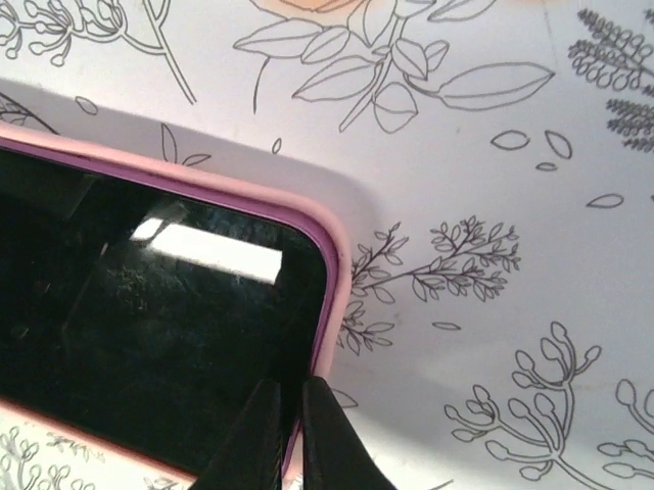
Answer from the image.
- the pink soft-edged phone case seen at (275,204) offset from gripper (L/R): 5 mm to the left
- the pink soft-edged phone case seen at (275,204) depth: 99 mm
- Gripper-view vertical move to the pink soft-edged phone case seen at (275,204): up
